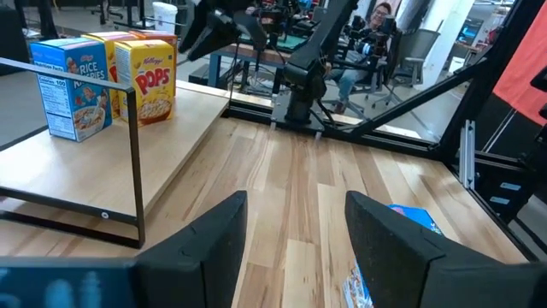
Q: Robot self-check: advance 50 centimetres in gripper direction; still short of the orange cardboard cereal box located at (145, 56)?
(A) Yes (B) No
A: B
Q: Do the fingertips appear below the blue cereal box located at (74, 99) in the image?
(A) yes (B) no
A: A
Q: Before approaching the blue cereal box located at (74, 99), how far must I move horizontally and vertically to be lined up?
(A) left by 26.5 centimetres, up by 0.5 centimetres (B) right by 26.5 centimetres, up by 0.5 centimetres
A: A
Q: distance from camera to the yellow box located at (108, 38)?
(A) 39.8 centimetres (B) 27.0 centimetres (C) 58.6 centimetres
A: A
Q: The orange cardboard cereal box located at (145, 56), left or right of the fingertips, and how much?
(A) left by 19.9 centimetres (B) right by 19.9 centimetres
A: A
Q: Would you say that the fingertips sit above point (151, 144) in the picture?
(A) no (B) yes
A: A
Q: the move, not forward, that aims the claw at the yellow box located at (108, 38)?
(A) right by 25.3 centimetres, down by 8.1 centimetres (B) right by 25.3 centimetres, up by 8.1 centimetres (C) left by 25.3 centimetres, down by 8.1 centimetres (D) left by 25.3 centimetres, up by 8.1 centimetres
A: D
